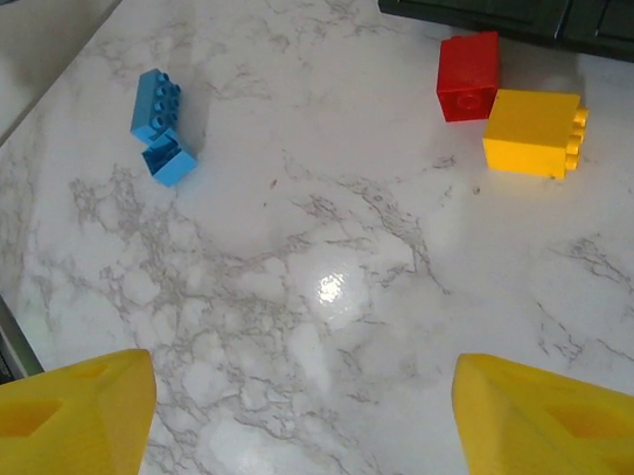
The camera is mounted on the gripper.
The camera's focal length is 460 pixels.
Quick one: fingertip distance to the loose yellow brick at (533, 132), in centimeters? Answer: 18.6
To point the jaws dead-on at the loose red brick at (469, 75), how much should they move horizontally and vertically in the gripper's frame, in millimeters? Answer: 91 to the right, 28 up
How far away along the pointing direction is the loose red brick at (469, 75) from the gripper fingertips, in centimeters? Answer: 19.1
